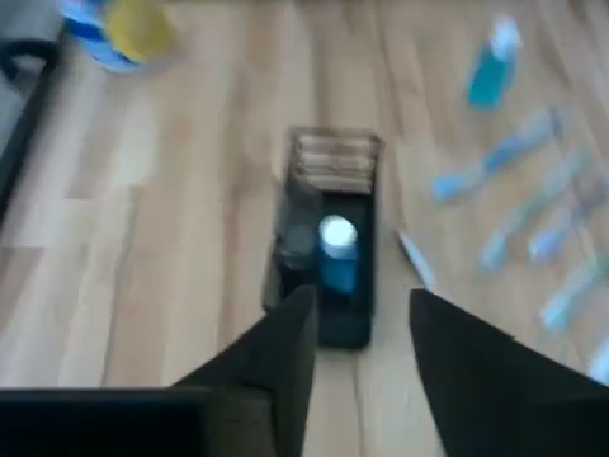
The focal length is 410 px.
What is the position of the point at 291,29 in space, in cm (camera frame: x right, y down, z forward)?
(-2.1, -33.2, 69.1)

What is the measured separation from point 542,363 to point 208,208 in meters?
0.462

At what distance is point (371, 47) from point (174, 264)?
45.4 cm

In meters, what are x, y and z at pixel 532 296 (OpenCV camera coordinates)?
(0.233, 0.069, 0.406)

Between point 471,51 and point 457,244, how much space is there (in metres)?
0.360

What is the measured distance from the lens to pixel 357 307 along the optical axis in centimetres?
39.9

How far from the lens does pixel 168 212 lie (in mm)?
498

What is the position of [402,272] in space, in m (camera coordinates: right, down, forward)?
(0.104, 0.046, 0.431)

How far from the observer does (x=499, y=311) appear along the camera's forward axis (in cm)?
40.0

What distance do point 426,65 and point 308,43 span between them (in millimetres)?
191

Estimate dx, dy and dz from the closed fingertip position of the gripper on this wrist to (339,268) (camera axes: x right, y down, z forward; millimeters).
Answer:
(16, 16, 266)

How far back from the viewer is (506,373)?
0.061 meters

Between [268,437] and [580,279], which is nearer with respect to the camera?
[268,437]

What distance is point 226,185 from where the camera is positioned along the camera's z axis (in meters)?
0.514

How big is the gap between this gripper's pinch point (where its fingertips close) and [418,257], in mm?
345

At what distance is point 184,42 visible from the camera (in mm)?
686

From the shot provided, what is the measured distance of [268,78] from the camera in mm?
624

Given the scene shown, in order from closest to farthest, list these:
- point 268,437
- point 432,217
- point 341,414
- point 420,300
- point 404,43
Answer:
point 268,437, point 420,300, point 341,414, point 432,217, point 404,43

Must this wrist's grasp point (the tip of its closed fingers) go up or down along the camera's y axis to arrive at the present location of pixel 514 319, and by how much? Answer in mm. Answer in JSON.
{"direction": "down", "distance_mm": 70}

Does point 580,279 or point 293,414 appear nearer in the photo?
point 293,414

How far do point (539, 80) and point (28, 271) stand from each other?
0.712 meters

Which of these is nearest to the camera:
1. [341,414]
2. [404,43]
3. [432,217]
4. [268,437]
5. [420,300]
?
[268,437]

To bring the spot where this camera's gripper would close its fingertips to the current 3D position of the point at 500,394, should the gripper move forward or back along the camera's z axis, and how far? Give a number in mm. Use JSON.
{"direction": "back", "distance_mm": 49}

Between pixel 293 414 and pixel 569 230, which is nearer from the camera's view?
pixel 293 414

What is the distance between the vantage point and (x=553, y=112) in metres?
0.547

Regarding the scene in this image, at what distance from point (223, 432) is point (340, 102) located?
22.88 inches

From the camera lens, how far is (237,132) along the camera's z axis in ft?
1.853
